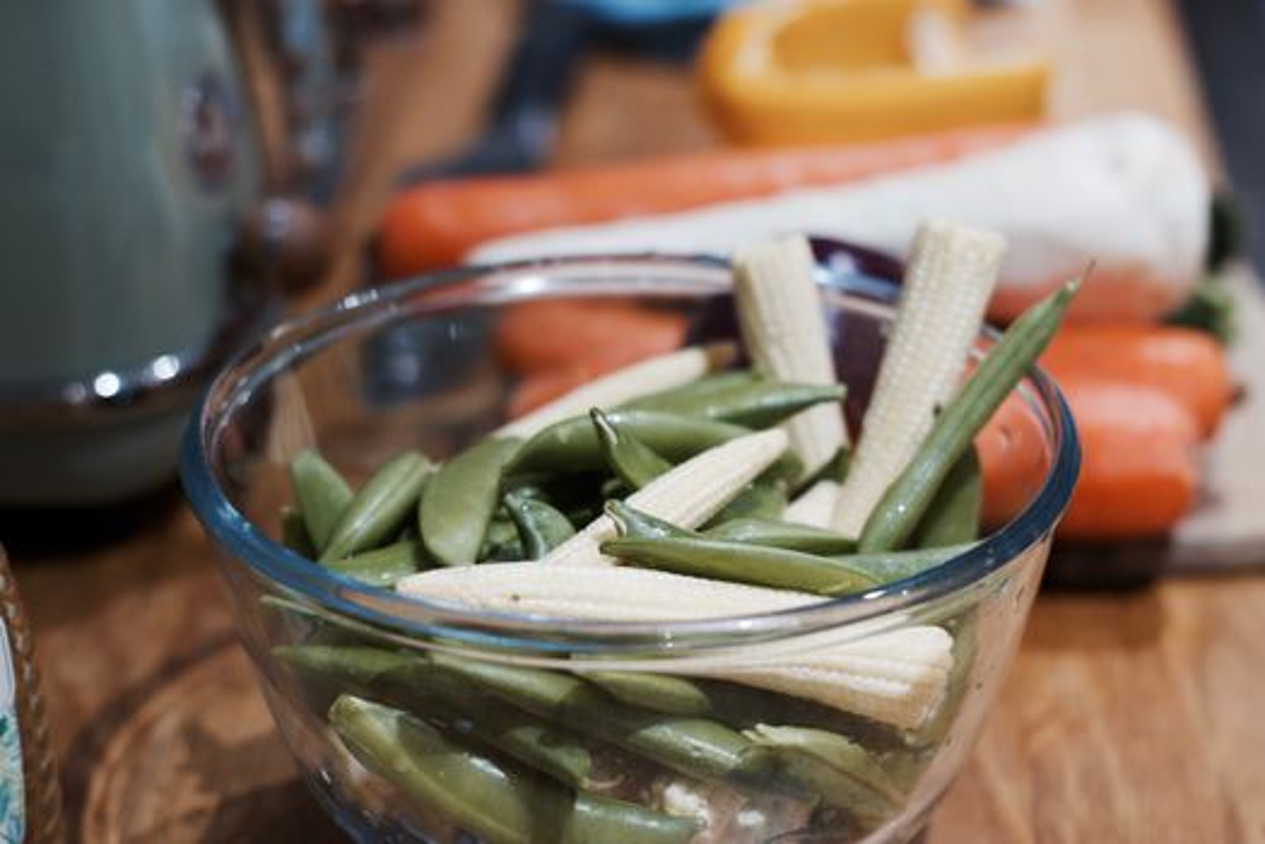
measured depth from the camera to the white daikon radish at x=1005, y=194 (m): 0.701
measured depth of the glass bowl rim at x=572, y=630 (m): 0.417
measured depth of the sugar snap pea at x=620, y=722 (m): 0.436
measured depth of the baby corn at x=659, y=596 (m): 0.442
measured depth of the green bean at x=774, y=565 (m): 0.449
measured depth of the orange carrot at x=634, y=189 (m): 0.786
